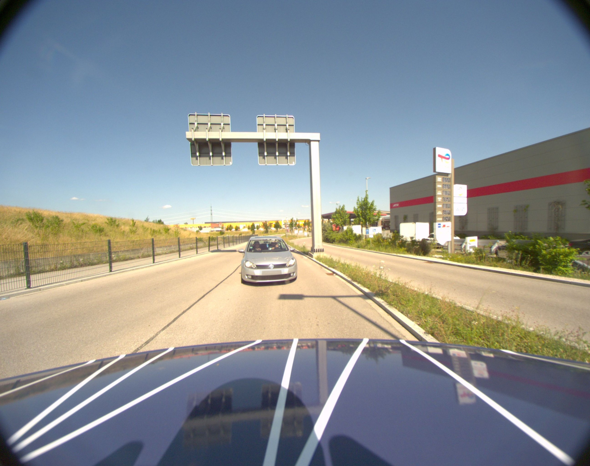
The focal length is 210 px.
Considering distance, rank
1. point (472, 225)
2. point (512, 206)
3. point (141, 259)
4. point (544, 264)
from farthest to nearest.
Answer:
point (472, 225) > point (512, 206) > point (141, 259) > point (544, 264)

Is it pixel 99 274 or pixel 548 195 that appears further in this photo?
pixel 548 195

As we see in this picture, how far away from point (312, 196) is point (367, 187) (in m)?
14.1

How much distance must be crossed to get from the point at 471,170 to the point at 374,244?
16.7 metres

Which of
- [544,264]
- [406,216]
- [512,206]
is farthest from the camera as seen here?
[406,216]

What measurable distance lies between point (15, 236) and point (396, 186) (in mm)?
45073

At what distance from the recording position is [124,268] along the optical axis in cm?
1100

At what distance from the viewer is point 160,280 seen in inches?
305

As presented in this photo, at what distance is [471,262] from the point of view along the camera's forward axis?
10172 millimetres

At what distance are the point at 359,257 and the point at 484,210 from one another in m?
20.4

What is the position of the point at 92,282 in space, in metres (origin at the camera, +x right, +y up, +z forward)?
(-7.34, -1.69, 7.47)

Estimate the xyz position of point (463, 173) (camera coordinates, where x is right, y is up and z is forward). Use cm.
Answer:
(2081, 768, 2583)

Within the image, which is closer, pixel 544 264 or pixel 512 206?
pixel 544 264

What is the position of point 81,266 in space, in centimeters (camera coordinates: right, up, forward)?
(-1208, -175, 1168)

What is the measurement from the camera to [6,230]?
13675 mm

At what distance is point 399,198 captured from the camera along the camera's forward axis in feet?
124

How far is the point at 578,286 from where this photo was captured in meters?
5.70

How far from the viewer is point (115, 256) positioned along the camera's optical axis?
14.0 meters

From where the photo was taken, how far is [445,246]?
14419 mm

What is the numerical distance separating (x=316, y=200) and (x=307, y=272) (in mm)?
5251

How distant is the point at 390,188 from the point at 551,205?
76.2ft

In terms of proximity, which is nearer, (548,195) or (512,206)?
(548,195)

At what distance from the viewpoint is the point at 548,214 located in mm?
18354
